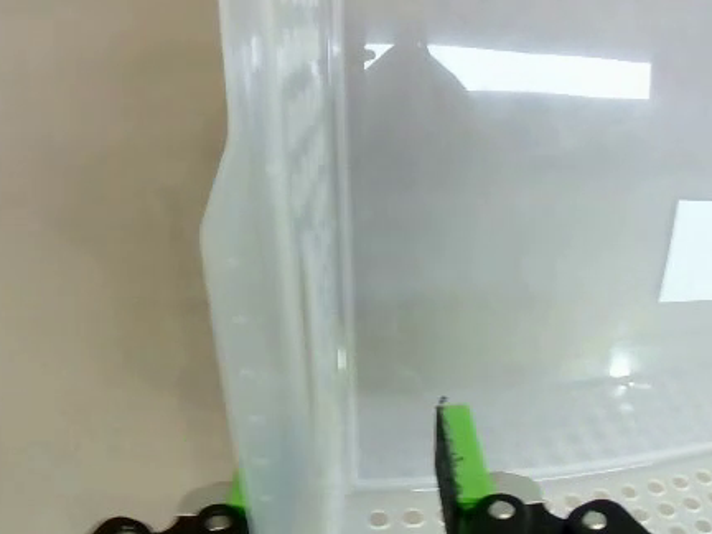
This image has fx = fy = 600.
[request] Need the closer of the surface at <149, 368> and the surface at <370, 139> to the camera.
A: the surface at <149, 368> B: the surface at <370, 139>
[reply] B
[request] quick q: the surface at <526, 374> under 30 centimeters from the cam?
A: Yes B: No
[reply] A
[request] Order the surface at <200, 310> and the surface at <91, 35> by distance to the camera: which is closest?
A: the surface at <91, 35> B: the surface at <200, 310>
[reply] A
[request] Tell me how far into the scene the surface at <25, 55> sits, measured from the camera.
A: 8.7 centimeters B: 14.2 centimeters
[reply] B
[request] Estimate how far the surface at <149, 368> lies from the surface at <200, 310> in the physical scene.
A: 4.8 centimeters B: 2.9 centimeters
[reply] B
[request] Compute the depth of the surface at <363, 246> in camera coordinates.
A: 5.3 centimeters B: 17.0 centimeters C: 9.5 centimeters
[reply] B
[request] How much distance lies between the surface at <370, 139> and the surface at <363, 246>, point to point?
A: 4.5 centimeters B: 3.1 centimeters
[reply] B
